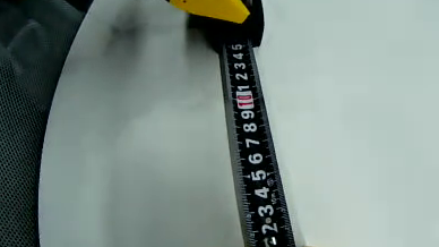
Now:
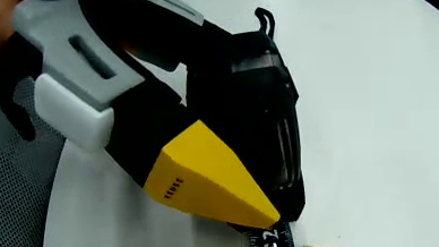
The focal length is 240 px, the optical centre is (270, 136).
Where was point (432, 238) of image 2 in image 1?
[375, 70]
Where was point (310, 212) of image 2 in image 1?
[275, 44]
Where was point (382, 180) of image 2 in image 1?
[331, 30]
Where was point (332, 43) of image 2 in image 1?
out of view
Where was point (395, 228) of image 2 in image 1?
[341, 58]
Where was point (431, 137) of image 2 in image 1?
[374, 13]
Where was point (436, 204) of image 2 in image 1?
[377, 50]
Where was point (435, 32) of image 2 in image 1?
out of view
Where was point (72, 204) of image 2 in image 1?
[85, 74]
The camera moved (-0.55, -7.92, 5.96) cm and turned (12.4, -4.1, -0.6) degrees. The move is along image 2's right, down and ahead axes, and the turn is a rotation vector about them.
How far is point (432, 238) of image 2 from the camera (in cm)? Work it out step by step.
Match in image 1: (375, 70)
Lens distortion: too large to triangulate
Estimated depth ≈ 11.7 cm
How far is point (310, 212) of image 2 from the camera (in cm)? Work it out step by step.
Match in image 1: (275, 44)
Lens distortion: too large to triangulate
Estimated depth ≈ 13.8 cm
